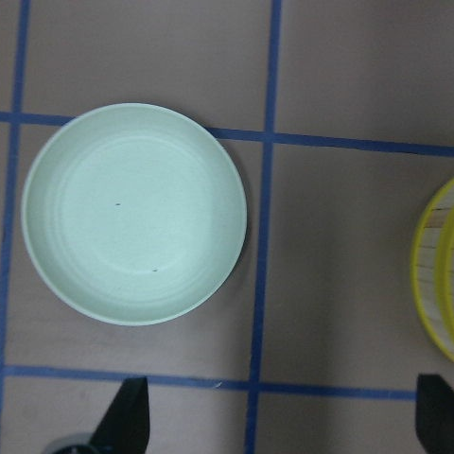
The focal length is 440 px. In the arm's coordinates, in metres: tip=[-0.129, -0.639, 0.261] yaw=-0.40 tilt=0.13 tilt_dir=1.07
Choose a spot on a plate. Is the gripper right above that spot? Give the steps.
Plate: at (134, 213)
Where the gripper would land: (255, 294)
Gap right in the picture ≈ -0.114 m
Gap up in the picture ≈ 0.079 m
Picture right, in the arm's axes = (cos(yaw), sin(yaw)) = (cos(-0.40), sin(-0.40)) = (0.921, -0.389)
Picture up, in the arm's axes = (-sin(yaw), cos(yaw)) = (0.389, 0.921)
Move = gap right × picture right + gap up × picture up = -0.114 × (0.921, -0.389) + 0.079 × (0.389, 0.921) = (-0.074, 0.117) m
Target = tip + move = (-0.129, -0.639) + (-0.074, 0.117) = (-0.203, -0.522) m
Distance to move = √((-0.074)² + 0.117²) = 0.138 m
Lined up (within 0.02 m)? 0.138 ≥ 0.02, so no
